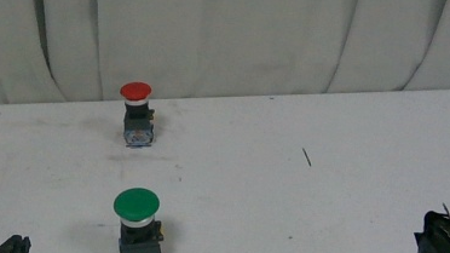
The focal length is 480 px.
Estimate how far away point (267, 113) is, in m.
0.684
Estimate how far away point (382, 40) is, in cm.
66.1
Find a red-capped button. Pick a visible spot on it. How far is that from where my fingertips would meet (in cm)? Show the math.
Where the fingertips would meet: at (205, 237), depth ≈ 10.0 cm
Red-capped button: at (136, 92), depth ≈ 58.8 cm
Forward = object depth - fingertip depth = 58.8 - 10.0 = 48.8 cm
Right of the fingertips ≈ -4.7 cm
Down from the fingertips ≈ -6.7 cm
Distance = sqrt(forward^2 + right^2 + down^2) = sqrt(48.8^2 + (-4.7)^2 + (-6.7)^2) = 49.5 cm
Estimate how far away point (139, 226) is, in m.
0.397
